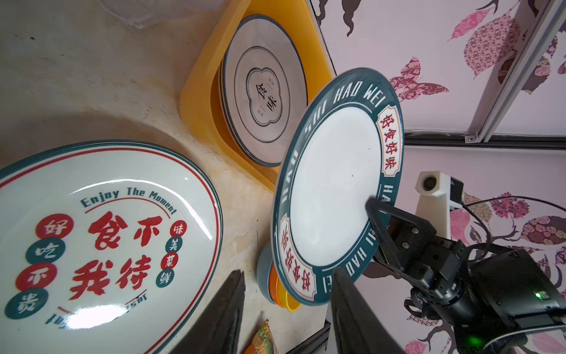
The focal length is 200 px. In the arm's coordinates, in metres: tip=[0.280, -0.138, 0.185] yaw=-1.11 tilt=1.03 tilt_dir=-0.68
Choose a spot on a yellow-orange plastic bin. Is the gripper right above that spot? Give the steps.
Yellow-orange plastic bin: pixel (199, 105)
Going straight down, the gripper lands at: (134, 218)
Gap right in the image ≈ 0.033 m
Gap up in the image ≈ 0.095 m
Image right, in the arm's axes = (cos(yaw), sin(yaw)) = (cos(-1.11), sin(-1.11)) = (0.445, -0.896)
Image up, in the arm's axes = (-sin(yaw), cos(yaw)) = (0.896, 0.445)
Move = gap right × image right + gap up × image up = 0.033 × (0.445, -0.896) + 0.095 × (0.896, 0.445) = (0.100, 0.013) m
New position = tip + move = (0.280, -0.138) + (0.100, 0.013) = (0.380, -0.125) m
Distance to move = √(0.100² + 0.013²) = 0.101 m
Lined up (within 0.02 m)? 0.101 ≥ 0.02, so no
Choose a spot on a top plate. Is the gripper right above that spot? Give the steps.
Top plate: pixel (262, 81)
Going straight down, the gripper lands at: (134, 218)
Gap right in the image ≈ 0.166 m
Gap up in the image ≈ 0.153 m
Image right, in the arm's axes = (cos(yaw), sin(yaw)) = (cos(-1.11), sin(-1.11)) = (0.445, -0.896)
Image up, in the arm's axes = (-sin(yaw), cos(yaw)) = (0.896, 0.445)
Move = gap right × image right + gap up × image up = 0.166 × (0.445, -0.896) + 0.153 × (0.896, 0.445) = (0.211, -0.081) m
New position = tip + move = (0.280, -0.138) + (0.211, -0.081) = (0.491, -0.219) m
Distance to move = √(0.211² + (-0.081)²) = 0.226 m
Lined up (within 0.02 m)? 0.226 ≥ 0.02, so no
